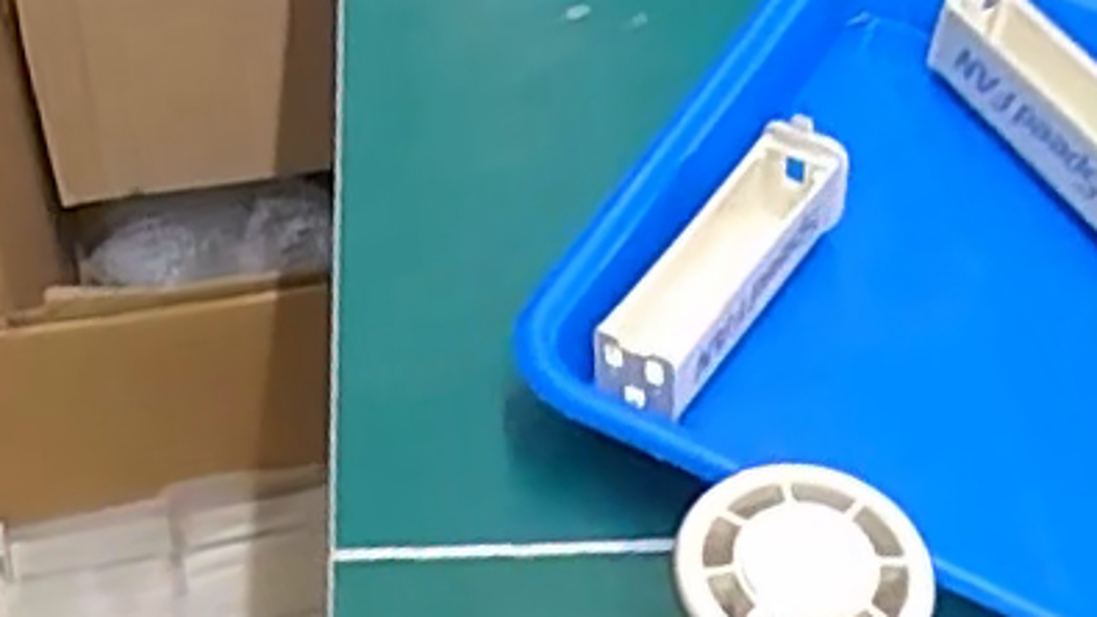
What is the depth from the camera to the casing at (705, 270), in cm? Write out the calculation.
Edge pixels: (831, 136), (619, 401)
Real span parallel to the image plane ≈ 9.9 cm
Span in the image = sqrt((831 - 619)^2 + (401 - 136)^2) = 339 px
Focal length ≈ 1560 px
Distance from the camera = focal length * real span / span in the image = 1560 * 9.9 / 339 = 45.6 cm
